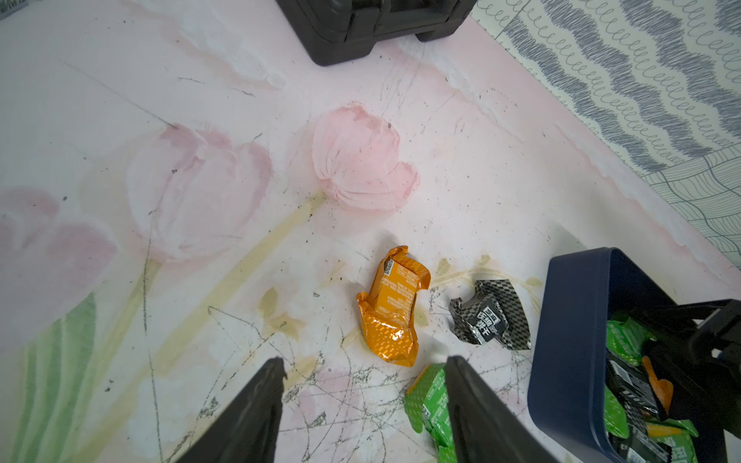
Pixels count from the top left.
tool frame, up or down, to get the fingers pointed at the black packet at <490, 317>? Down.
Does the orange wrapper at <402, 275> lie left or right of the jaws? Right.
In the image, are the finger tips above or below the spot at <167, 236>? Below.
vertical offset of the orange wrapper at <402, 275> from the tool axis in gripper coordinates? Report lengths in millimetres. 42 mm down.
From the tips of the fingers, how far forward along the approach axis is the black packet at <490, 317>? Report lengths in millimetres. About 110 mm.
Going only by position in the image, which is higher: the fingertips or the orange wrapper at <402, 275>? The orange wrapper at <402, 275>.
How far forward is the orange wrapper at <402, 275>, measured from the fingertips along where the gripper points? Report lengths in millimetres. About 110 mm.
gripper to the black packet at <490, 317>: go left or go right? Right.
